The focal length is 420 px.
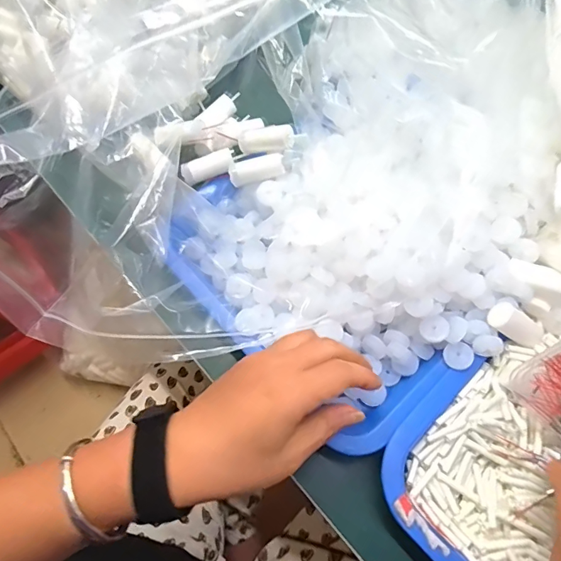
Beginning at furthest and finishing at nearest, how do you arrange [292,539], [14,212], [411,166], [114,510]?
[292,539] → [411,166] → [14,212] → [114,510]

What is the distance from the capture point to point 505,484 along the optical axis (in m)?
0.299

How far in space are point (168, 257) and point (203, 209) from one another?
0.063 metres

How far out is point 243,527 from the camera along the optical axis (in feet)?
1.959

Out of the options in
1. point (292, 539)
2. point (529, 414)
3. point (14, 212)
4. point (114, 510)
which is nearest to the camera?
point (114, 510)

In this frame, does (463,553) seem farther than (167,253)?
No

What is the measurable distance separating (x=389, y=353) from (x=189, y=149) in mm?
259

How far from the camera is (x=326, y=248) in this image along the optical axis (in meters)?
0.340

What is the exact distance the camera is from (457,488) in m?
0.306

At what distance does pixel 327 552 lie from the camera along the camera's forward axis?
1.575 feet

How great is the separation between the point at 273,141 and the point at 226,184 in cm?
6.1

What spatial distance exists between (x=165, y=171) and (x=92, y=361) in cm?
77.3

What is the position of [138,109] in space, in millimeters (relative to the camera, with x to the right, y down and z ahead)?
(-132, -159, 394)

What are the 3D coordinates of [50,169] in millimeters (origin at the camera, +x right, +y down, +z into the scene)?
(-147, -71, 270)

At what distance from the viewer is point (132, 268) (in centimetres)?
31.2

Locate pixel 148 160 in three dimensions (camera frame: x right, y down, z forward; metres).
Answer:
(-0.111, -0.100, 0.354)

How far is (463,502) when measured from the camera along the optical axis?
0.302 m

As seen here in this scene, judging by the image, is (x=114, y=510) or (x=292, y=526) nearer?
(x=114, y=510)

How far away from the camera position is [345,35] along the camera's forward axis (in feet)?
1.497

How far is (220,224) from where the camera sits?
1.293ft

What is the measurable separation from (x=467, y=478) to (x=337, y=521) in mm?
100

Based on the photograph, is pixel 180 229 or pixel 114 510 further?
pixel 180 229

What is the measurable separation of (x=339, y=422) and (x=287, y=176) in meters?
0.212
